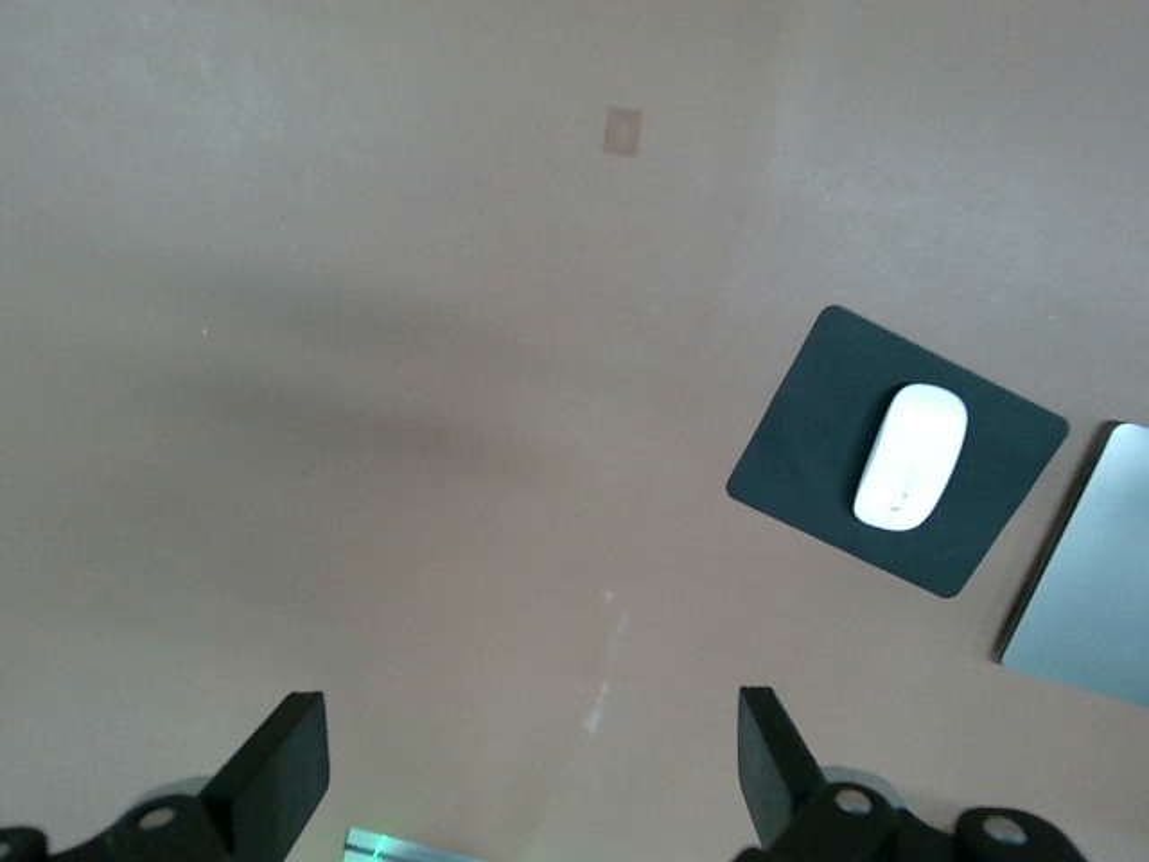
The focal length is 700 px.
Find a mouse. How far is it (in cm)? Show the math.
Position in the image: (911, 458)
Edges: (884, 528), (941, 388)
Size in pixels = √((941 − 884)² + (528 − 388)²) = 151 px
Real size ≈ 10.9 cm
Distance from the camera = focal length × real size / size in pixels = 700 × 10.9 / 151 = 50.5 cm
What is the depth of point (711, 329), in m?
0.507
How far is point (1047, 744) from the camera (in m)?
0.577
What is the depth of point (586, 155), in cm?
48.2
